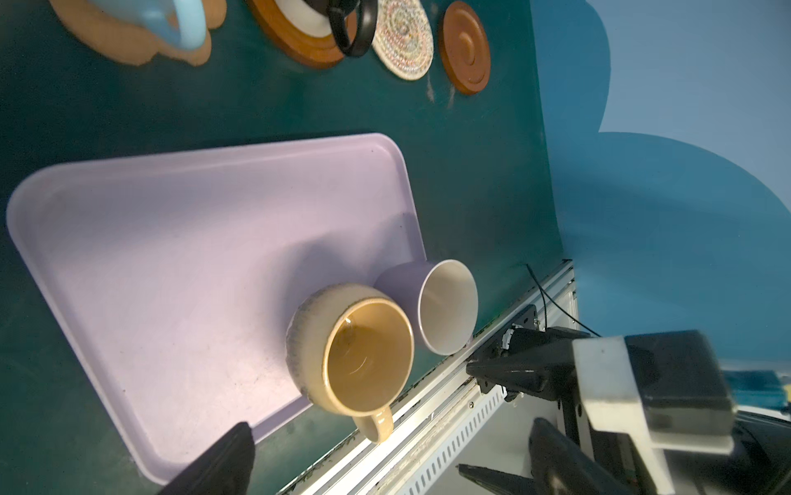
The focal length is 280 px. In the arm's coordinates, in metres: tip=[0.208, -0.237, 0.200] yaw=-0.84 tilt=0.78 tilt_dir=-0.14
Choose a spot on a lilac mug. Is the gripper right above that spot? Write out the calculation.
Lilac mug: pixel (447, 308)
Where the gripper would land: (258, 335)
Error right in the picture ≈ 0.186 m
Error up in the picture ≈ 0.012 m
Picture right, in the arm's axes = (cos(yaw), sin(yaw)) = (cos(-0.84), sin(-0.84)) = (0.667, -0.745)
Picture up, in the arm's axes = (-sin(yaw), cos(yaw)) = (0.745, 0.667)
Move = error right * picture right + error up * picture up = 0.186 * (0.667, -0.745) + 0.012 * (0.745, 0.667) = (0.133, -0.131) m
New position = tip + move = (0.208, -0.237) + (0.133, -0.131) = (0.341, -0.368) m
Length of the move = sqrt(0.133^2 + (-0.131)^2) = 0.187 m
Lined up (within 0.02 m)? 0.187 >= 0.02, so no
